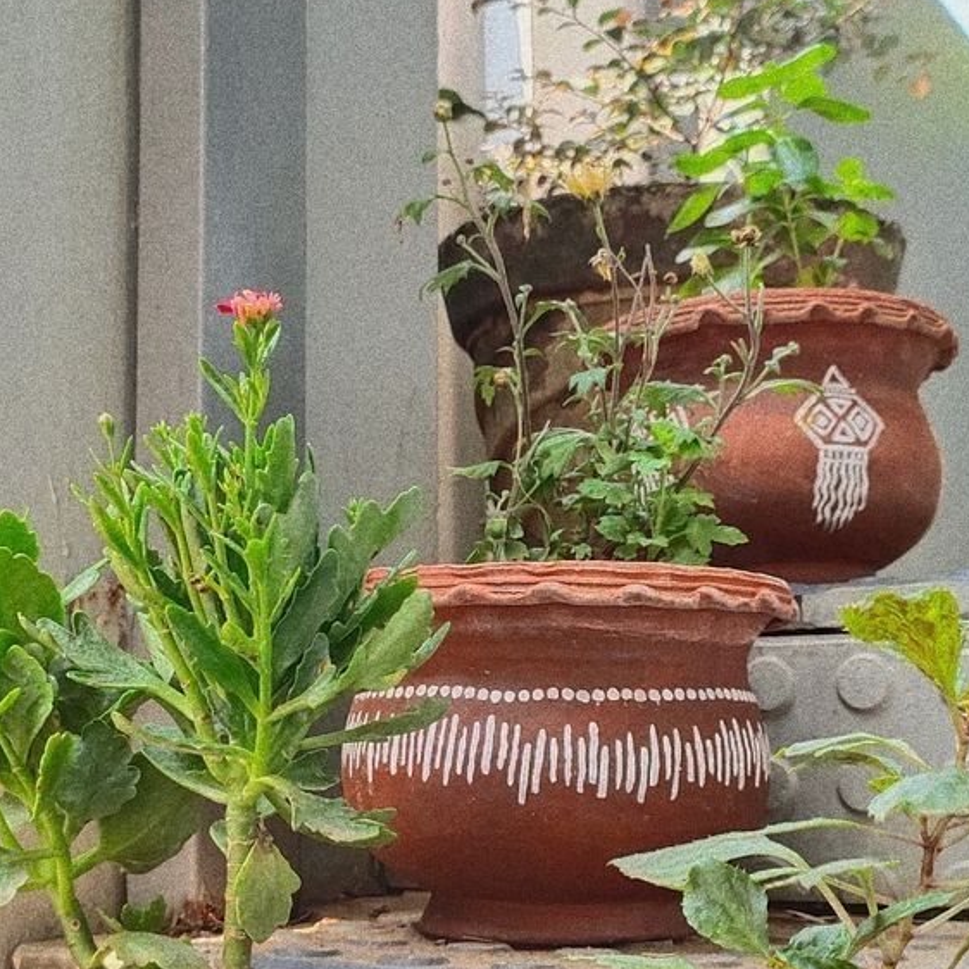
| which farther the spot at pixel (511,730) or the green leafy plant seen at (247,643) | The spot at pixel (511,730). |
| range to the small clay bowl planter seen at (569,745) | 1.16 meters. |
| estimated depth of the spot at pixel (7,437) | 1.26 meters. |
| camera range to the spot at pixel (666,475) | 1.32 meters. |
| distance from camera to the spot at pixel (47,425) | 1.29 meters. |
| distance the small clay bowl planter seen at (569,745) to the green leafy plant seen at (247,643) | 0.33 meters. |
